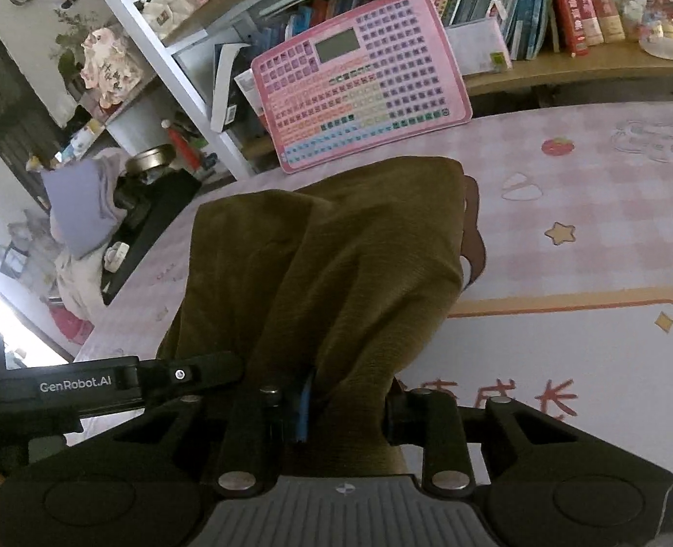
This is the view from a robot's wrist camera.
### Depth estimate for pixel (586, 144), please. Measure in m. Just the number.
0.290

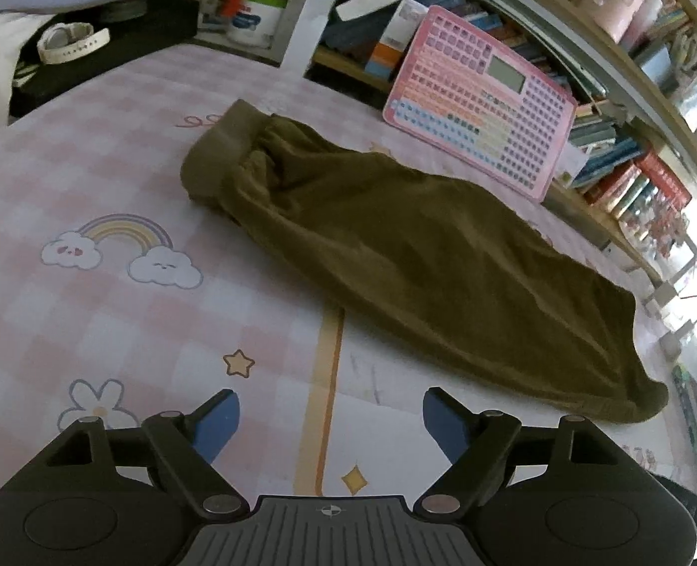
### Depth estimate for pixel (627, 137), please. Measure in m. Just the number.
0.552

